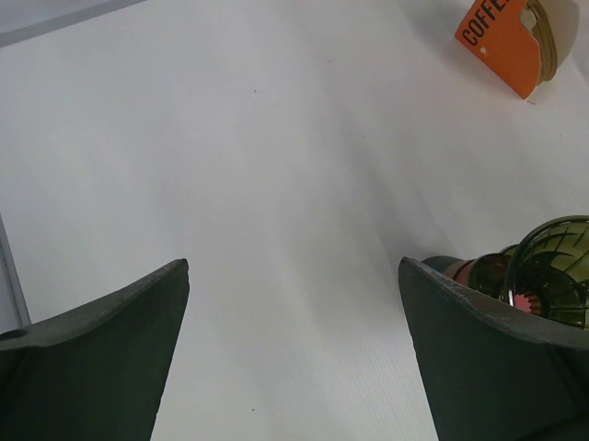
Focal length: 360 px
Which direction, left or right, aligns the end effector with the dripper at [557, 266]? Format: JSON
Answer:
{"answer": "right"}
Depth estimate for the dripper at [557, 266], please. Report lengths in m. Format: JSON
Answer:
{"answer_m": 0.239}
